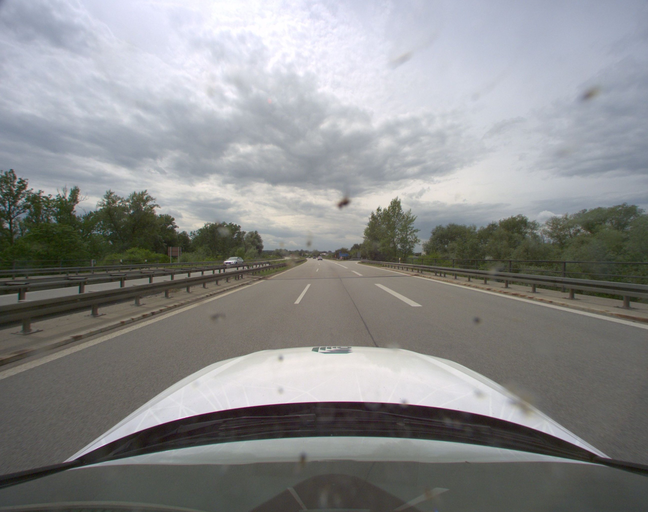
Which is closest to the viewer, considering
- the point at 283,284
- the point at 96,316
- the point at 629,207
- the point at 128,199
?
the point at 96,316

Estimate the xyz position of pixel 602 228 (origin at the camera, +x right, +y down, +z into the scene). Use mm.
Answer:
(46793, -4419, 41482)

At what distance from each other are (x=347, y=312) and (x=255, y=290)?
6678mm

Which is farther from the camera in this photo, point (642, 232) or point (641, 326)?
point (642, 232)

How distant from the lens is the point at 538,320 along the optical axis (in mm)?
5358

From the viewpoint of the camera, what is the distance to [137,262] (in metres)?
30.6

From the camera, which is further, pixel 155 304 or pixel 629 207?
pixel 629 207

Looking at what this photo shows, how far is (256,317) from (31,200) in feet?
222

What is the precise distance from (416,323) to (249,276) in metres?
15.6

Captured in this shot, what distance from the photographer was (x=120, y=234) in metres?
58.3

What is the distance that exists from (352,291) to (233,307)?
5.09m

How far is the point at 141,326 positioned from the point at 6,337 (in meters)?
1.98

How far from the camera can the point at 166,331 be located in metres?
5.27

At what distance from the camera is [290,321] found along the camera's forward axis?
5.91 m

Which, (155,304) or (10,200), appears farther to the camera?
(10,200)

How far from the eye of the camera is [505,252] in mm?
46481

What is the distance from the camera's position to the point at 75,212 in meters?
58.3

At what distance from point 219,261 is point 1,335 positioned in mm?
54146

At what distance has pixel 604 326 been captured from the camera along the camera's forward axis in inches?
190

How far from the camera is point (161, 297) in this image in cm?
878

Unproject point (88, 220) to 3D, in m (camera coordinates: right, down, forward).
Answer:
(-52.58, -7.28, 53.14)

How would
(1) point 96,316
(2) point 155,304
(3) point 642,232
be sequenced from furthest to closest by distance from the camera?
(3) point 642,232
(2) point 155,304
(1) point 96,316

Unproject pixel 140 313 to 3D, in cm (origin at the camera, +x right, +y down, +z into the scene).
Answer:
(-521, 160, 671)
